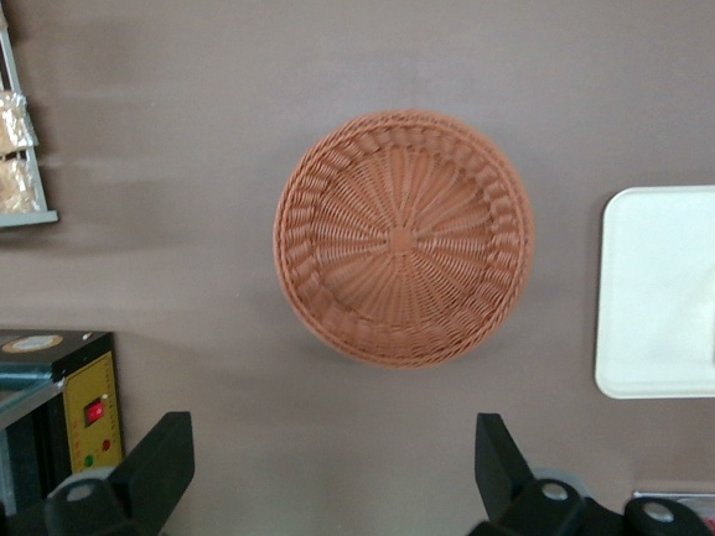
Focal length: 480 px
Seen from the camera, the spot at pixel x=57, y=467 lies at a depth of 21.3 in.
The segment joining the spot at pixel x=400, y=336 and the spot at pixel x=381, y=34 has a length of 14.1 in.
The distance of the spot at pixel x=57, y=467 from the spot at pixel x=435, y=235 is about 19.7 in.
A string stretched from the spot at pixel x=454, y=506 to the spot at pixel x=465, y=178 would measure 17.4 in.
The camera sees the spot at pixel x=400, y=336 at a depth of 23.2 in.
